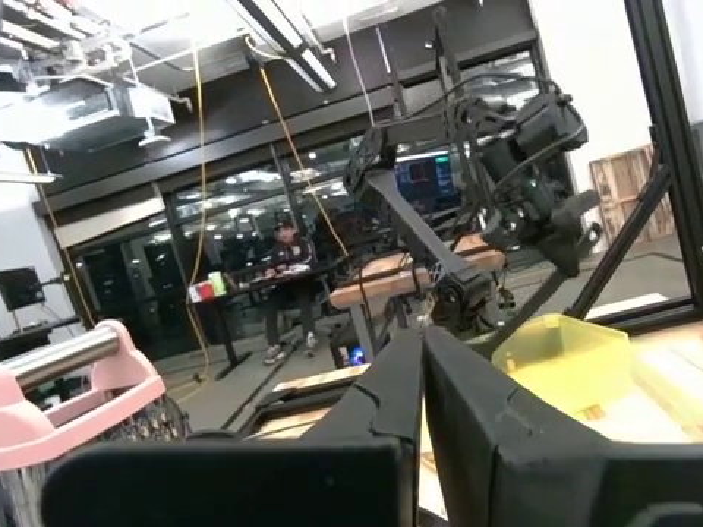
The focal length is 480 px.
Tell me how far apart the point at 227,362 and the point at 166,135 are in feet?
7.381

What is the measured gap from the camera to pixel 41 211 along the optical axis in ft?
15.911

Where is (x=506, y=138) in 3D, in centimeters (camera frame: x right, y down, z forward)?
(20.2, -16.3, 60.7)

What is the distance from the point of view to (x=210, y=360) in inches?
176.57

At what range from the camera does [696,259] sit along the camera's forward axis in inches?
26.59

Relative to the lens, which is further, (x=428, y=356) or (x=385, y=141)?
(x=385, y=141)

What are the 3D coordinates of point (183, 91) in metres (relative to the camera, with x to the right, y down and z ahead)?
(-1.591, -1.641, 4.627)

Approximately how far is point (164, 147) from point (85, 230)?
1153mm

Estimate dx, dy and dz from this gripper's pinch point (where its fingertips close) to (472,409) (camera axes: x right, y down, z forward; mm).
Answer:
(0, 1, -43)

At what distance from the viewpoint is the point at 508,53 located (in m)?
4.132

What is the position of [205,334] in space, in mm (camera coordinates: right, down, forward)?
(-1346, 662, 4494)

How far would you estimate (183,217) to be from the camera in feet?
15.532

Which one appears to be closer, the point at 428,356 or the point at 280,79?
the point at 428,356

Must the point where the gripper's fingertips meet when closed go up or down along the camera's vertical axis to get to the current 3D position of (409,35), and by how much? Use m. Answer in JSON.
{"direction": "up", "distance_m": 2.079}

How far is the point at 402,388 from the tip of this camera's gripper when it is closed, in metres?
0.036

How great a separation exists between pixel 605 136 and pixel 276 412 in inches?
158.39

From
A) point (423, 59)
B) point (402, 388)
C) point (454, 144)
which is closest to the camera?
point (402, 388)

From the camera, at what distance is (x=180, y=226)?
186.52 inches

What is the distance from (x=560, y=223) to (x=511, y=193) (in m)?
0.075

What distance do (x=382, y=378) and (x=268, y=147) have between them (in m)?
4.647

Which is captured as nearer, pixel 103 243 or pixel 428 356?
pixel 428 356

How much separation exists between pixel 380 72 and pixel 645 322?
410.6 cm

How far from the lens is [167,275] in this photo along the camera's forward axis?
15.718 feet

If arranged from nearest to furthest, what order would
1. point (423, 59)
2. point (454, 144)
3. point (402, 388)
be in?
1. point (402, 388)
2. point (454, 144)
3. point (423, 59)

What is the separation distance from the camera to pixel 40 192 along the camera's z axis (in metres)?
4.870

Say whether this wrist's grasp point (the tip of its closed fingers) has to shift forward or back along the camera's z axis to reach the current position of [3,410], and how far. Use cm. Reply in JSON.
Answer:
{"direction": "forward", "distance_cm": 29.6}

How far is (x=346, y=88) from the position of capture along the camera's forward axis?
440.8 centimetres
